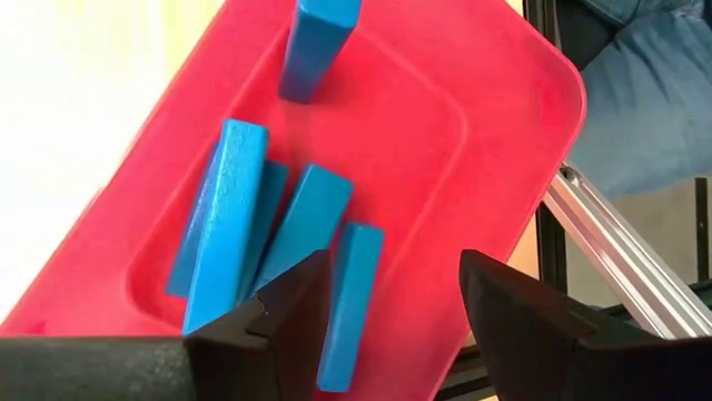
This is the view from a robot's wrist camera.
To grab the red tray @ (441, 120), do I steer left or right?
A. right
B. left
A

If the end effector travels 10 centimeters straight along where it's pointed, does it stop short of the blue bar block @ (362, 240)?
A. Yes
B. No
B

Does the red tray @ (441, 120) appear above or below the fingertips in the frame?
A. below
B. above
B

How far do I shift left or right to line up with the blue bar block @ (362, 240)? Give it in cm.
Left: 0.9 centimeters

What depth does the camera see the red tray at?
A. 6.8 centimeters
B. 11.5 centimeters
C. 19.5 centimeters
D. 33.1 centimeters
C

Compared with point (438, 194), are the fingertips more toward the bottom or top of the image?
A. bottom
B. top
A

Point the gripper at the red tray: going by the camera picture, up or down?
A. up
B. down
A

